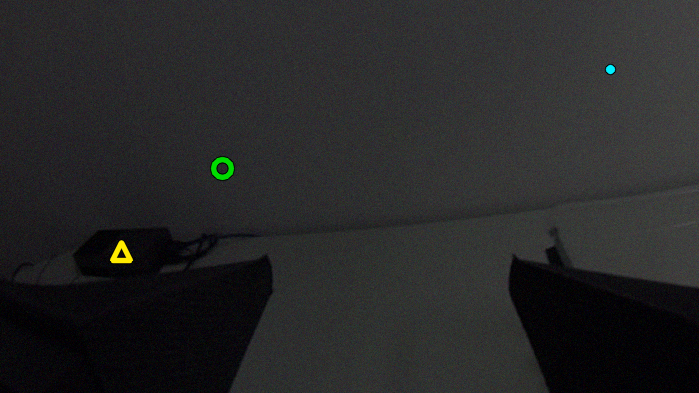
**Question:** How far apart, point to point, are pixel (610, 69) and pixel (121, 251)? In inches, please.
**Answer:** 39.8 in.

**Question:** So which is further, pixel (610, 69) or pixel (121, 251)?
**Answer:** Pixel (121, 251).

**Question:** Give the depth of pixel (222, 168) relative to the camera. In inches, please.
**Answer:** 28.5 in.

